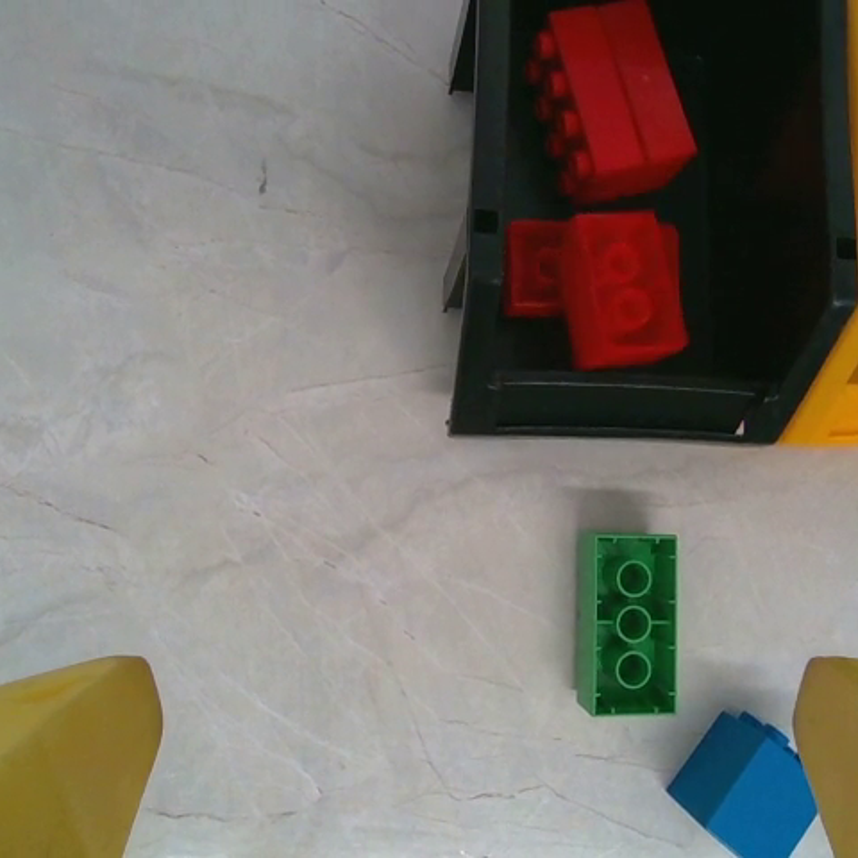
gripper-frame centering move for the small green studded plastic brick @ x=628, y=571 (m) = right 0.057 and down 0.089
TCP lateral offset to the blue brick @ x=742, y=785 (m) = right 0.093
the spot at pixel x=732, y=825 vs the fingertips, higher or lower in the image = lower
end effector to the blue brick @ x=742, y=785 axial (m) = 0.094
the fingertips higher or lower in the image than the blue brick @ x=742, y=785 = higher
